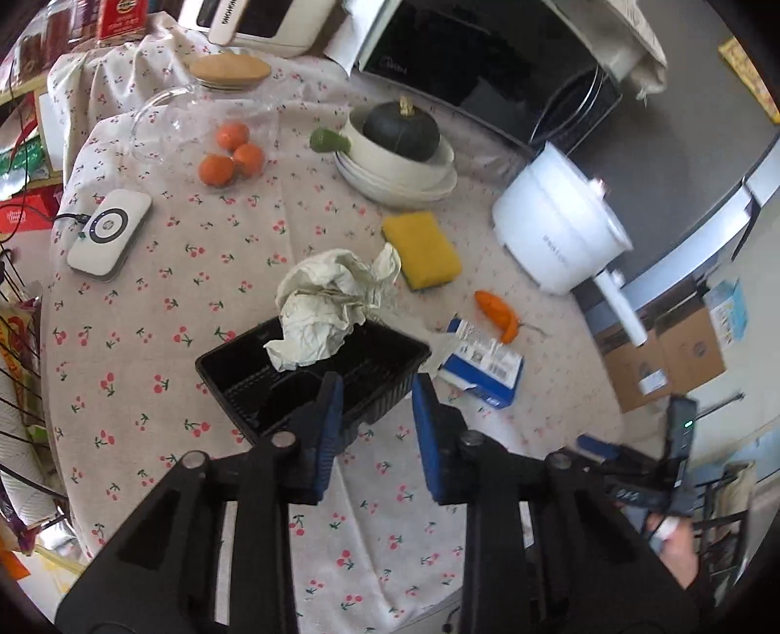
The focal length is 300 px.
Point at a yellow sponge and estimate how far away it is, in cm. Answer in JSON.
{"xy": [422, 249], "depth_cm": 31.4}
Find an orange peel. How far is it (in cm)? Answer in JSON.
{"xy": [497, 310], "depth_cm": 32.7}
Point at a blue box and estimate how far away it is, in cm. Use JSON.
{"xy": [483, 366], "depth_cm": 27.2}
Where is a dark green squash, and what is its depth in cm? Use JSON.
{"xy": [402, 129], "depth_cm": 31.1}
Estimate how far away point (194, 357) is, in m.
0.190
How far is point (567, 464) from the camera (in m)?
0.064
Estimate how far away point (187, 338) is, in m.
0.194
